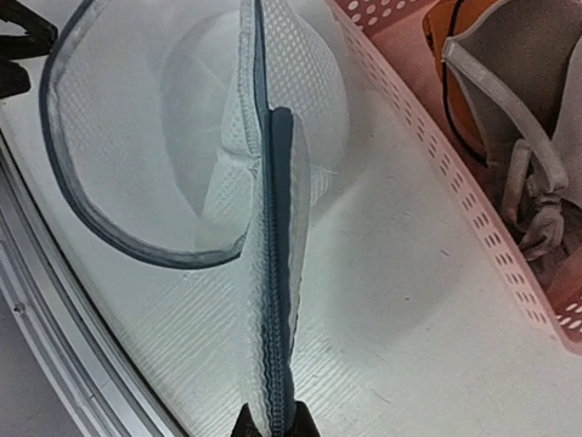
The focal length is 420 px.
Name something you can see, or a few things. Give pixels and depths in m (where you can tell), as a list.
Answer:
- bra [555, 99]: 0.228 m
- pink perforated basket [428, 160]

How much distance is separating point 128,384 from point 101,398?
0.121ft

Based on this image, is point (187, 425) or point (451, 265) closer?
point (451, 265)

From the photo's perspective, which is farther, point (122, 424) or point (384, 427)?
point (122, 424)

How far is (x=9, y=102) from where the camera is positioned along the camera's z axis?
0.433 m

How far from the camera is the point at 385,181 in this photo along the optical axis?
31.3 centimetres

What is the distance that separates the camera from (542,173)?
207 mm

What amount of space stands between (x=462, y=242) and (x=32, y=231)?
0.408 meters

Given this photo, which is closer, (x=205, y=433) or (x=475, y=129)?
(x=475, y=129)

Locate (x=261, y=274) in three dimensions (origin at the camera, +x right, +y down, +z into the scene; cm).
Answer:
(-0.6, 1.1, 8.3)

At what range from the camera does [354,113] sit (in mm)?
327

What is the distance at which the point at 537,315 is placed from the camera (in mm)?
235

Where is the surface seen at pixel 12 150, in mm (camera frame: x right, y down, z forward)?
(-331, -80, 416)

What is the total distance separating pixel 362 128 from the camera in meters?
0.323

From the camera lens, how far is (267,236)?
3.41 inches

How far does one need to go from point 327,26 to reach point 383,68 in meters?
0.126

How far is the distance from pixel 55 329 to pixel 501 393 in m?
0.393

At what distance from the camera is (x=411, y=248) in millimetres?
300
